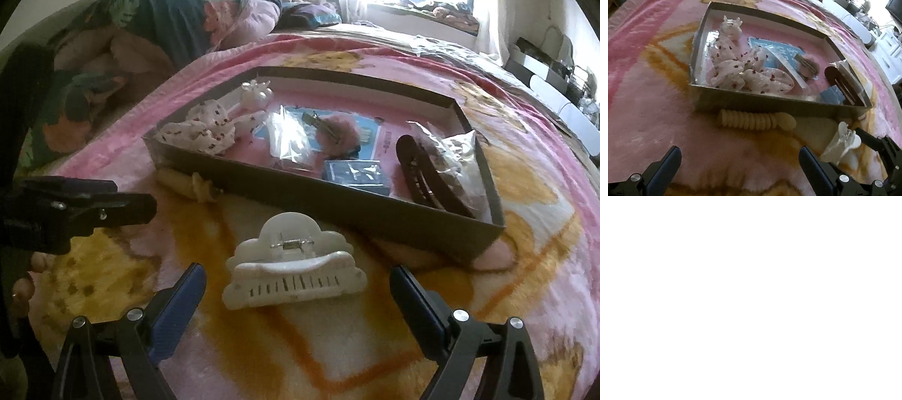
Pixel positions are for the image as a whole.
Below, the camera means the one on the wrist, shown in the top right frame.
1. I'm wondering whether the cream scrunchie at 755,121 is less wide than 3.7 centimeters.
yes
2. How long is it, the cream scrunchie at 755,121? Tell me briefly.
The real-world length of the cream scrunchie at 755,121 comes to approximately 7.9 centimeters.
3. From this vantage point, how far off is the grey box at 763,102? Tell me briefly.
The grey box at 763,102 lies at roughly 13.2 centimeters from the camera.
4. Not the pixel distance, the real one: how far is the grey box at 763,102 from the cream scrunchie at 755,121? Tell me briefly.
Straight-line distance, the grey box at 763,102 to the cream scrunchie at 755,121: 2.2 centimeters.
